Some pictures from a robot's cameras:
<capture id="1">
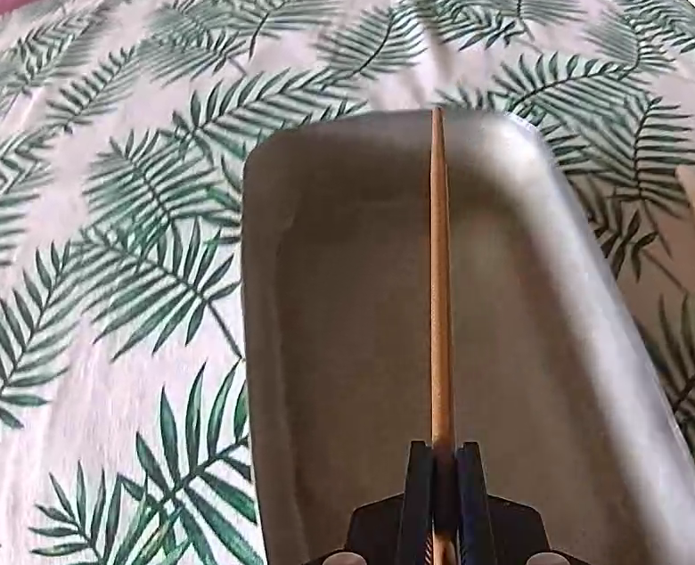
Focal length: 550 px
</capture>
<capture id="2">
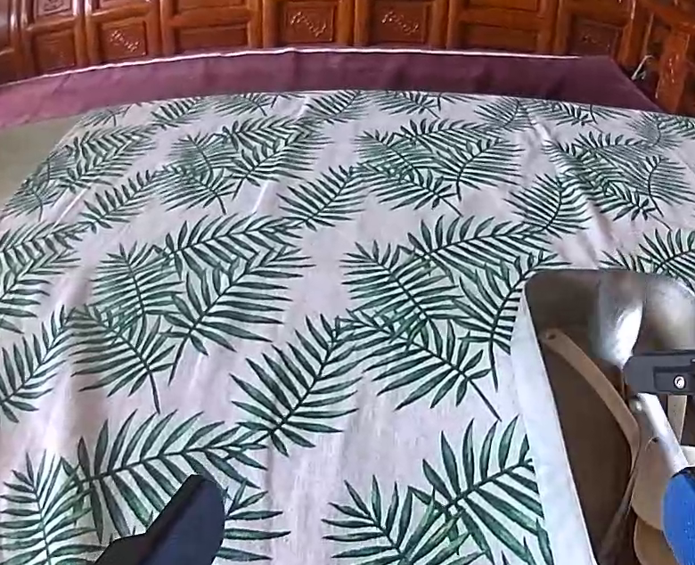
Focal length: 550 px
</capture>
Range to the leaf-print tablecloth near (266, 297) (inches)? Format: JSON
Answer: {"result_in": 15.4}
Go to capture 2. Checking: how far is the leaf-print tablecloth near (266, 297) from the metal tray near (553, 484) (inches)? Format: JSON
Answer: {"result_in": 9.3}
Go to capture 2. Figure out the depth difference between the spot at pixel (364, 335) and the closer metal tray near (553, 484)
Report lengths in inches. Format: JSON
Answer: {"result_in": 4.8}
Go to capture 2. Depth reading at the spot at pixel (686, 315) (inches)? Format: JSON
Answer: {"result_in": 12.2}
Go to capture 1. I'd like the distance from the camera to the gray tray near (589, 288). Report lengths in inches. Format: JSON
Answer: {"result_in": 7.1}
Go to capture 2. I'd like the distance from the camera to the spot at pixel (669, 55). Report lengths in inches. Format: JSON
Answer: {"result_in": 37.5}
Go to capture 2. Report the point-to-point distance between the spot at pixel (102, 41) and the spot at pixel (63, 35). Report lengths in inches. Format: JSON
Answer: {"result_in": 5.1}
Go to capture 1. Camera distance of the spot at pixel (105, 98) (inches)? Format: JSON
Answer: {"result_in": 13.7}
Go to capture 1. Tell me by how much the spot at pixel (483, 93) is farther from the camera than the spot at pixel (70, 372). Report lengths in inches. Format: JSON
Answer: {"result_in": 3.9}
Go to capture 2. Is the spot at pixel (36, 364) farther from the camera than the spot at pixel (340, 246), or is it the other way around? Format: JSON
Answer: {"result": "spot at pixel (340, 246)"}
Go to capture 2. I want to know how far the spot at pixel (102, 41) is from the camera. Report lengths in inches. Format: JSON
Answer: {"result_in": 48.8}
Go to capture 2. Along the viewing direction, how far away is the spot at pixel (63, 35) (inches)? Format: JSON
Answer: {"result_in": 48.4}
